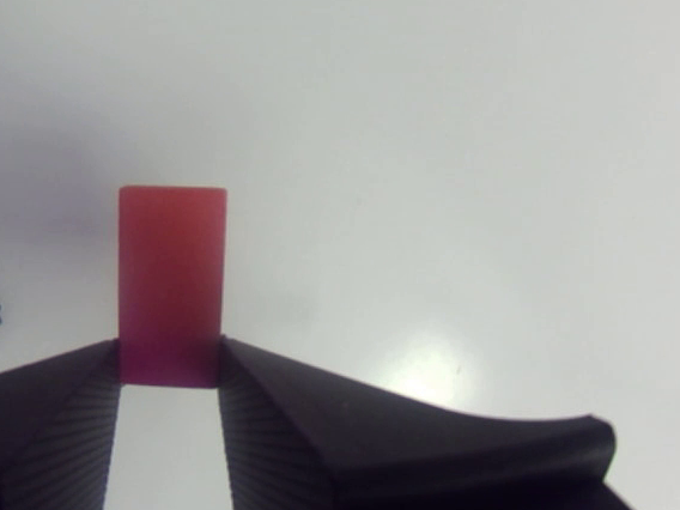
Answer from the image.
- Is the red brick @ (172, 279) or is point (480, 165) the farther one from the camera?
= point (480, 165)
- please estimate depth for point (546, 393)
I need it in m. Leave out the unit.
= 0.210
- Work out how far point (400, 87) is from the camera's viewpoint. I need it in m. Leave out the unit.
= 0.183
